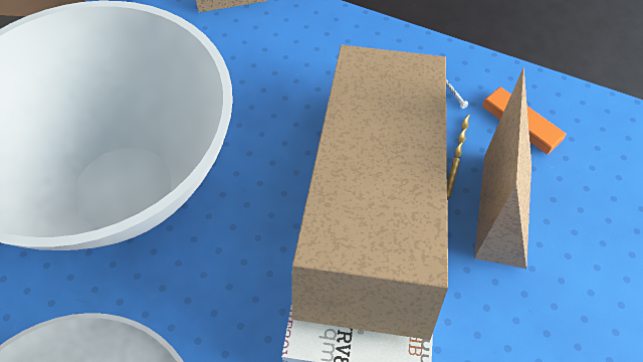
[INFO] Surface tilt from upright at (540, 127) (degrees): 90
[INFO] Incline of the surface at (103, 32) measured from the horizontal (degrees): 66
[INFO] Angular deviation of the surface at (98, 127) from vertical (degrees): 33
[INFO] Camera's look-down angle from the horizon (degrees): 59
